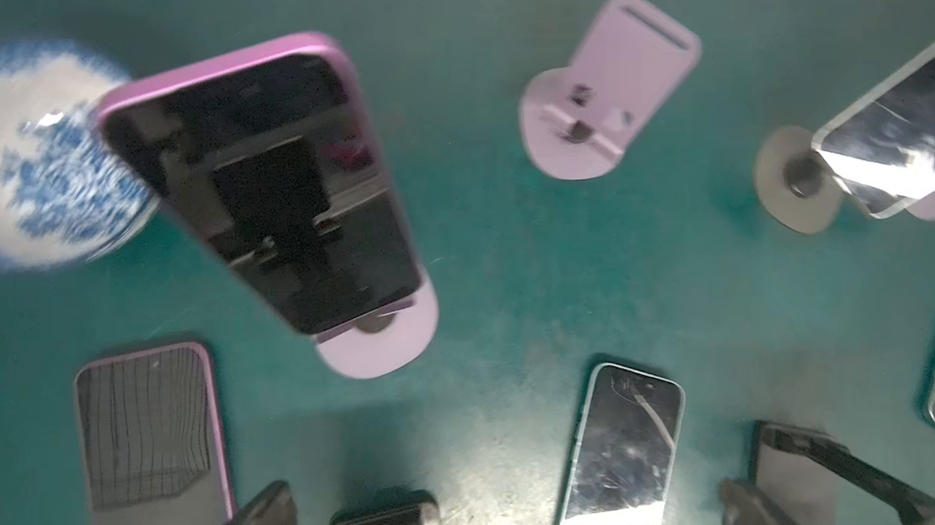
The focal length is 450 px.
After turning this image a quarter turn counterclockwise, is the flat cracked-screen phone at (616,490) below or above the purple-cased phone at (267,180)?
above
If the flat cracked-screen phone at (616,490) stays put and the purple-cased phone at (267,180) is nudged sideways toward it, is the purple-cased phone at (267,180) nudged right or left?
right
A puck slides from the grey disc-based stand at (799,188) horizontally toward the right border of the image. Will it go over the image's central vertical line?
no
